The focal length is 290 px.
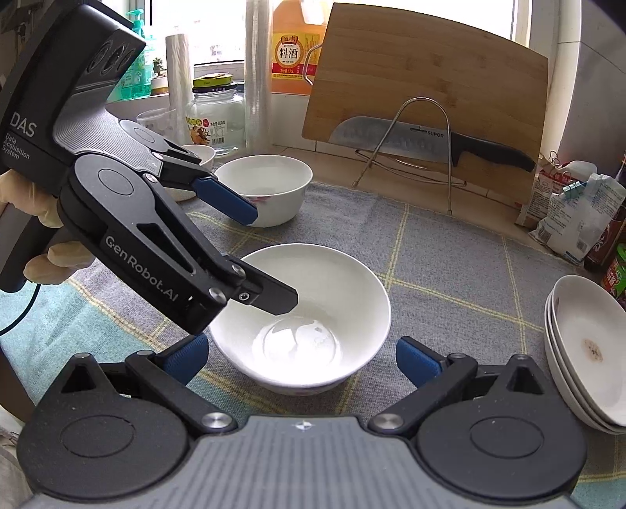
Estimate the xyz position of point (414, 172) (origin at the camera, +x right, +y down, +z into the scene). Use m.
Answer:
(0.182, -0.157, 0.435)

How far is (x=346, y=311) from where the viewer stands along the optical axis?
180 mm

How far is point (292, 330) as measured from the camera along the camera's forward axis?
0.183 meters

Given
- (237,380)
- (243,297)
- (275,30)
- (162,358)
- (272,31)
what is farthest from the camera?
(275,30)

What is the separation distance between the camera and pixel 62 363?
0.554 ft

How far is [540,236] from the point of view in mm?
332

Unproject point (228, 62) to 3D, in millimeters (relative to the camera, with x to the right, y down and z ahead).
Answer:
(-182, -504, 566)

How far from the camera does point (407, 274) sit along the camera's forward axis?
0.894 feet

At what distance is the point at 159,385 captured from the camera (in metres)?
0.067

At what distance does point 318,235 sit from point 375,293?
0.155 metres

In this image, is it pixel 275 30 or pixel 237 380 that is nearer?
pixel 237 380

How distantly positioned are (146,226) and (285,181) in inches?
10.45

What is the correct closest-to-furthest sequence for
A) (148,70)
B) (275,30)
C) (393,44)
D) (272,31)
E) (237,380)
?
(237,380) → (393,44) → (272,31) → (275,30) → (148,70)

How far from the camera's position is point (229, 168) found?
0.326 m

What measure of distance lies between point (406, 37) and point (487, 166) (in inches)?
8.73

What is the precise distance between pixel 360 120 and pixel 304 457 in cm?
40.5

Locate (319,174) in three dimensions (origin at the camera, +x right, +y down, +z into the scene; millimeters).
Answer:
(25, -145, 434)

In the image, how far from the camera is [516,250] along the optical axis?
31.2 cm

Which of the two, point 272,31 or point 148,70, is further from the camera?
point 148,70

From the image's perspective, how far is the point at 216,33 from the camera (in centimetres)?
54.0

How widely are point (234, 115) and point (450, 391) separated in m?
0.509
